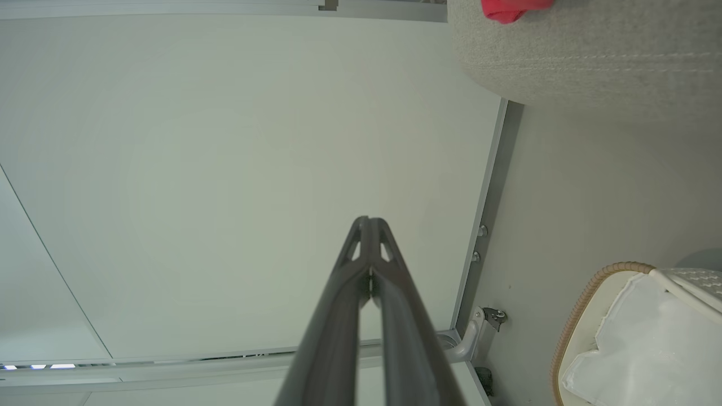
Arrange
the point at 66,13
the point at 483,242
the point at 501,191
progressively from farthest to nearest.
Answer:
1. the point at 483,242
2. the point at 501,191
3. the point at 66,13

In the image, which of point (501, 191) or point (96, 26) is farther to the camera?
point (501, 191)

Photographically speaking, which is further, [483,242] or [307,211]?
[483,242]

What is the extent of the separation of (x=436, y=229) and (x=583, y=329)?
43.7 centimetres

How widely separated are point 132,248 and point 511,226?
1023 mm

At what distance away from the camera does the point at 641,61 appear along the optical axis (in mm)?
139

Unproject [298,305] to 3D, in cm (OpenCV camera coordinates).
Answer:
(-19.3, 32.5, 86.2)

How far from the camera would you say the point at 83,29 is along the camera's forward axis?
0.50m

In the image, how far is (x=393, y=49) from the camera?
1.927 feet

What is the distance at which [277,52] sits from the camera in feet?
1.85

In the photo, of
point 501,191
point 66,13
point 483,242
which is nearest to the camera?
point 66,13

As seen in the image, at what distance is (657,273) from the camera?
27.2 centimetres

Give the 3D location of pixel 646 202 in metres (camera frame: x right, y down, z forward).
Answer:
(0.452, 0.000, 0.415)

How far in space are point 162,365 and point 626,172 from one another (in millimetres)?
1326

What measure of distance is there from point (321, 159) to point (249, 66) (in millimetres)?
249

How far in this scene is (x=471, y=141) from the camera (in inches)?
27.40

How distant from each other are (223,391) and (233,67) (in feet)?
2.99

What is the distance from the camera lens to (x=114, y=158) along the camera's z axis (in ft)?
2.00

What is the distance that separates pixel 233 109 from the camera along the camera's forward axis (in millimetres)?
600

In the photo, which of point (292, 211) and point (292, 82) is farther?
point (292, 211)

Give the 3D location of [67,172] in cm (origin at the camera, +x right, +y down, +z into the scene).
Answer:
(-68.0, -7.1, 61.0)

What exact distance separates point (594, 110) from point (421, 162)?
494 millimetres

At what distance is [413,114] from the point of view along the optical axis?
650 mm
